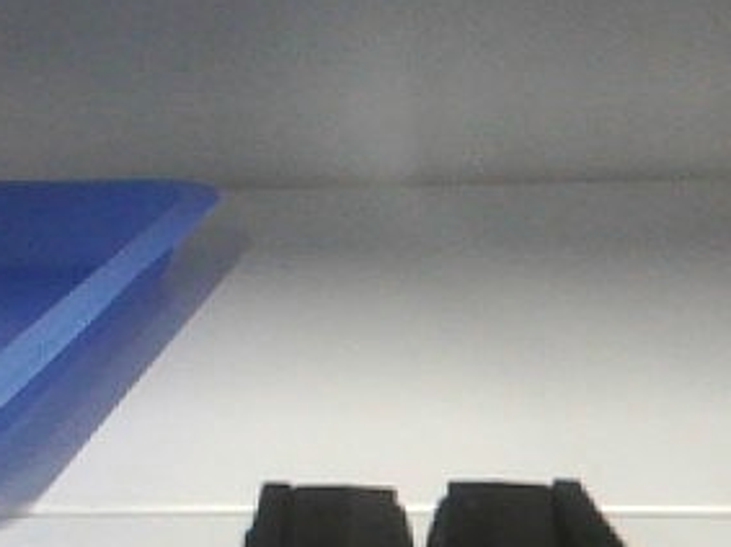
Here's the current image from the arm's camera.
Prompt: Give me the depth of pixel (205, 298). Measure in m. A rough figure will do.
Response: I'd say 0.45 m.

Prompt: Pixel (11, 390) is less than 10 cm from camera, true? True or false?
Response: false

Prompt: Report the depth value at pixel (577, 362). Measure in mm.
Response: I'd say 367 mm.

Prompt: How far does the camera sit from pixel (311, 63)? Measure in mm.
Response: 621 mm.

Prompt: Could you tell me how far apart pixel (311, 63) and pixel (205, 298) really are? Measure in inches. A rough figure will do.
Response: They're about 8 in apart.

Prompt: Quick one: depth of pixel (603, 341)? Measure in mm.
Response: 384 mm, roughly.

